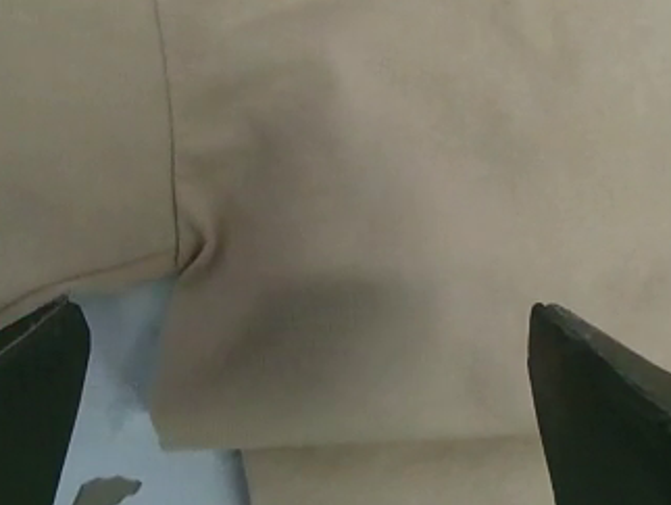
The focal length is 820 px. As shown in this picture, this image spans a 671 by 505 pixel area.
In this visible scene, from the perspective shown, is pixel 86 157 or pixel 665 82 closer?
pixel 86 157

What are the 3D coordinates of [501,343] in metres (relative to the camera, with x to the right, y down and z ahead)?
(0.044, 0.024, 0.219)

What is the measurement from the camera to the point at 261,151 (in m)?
0.184

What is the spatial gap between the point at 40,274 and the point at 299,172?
60 millimetres

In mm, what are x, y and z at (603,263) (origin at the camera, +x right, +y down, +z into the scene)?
(75, 3, 226)

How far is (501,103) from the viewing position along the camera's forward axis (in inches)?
8.02

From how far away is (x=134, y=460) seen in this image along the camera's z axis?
189 mm

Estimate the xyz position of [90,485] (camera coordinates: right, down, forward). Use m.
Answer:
(-0.055, 0.052, 0.186)

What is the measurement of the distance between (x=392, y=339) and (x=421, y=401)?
2.0 cm

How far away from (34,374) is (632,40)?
17.2 cm

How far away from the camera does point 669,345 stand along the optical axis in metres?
0.242

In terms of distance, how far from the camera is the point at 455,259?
0.684 feet

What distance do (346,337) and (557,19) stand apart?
97 mm

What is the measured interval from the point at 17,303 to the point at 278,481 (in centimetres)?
7.6

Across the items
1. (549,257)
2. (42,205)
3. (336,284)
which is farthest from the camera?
(549,257)

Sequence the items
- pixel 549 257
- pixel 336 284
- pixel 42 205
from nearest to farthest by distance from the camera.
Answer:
pixel 42 205, pixel 336 284, pixel 549 257

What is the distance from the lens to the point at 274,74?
18.1cm

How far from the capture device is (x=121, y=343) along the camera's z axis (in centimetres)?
18.2

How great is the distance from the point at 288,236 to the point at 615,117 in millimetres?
97

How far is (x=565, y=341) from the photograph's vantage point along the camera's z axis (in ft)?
0.411

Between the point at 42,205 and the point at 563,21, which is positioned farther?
the point at 563,21

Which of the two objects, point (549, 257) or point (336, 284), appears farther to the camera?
point (549, 257)

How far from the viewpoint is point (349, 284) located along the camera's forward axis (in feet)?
0.652
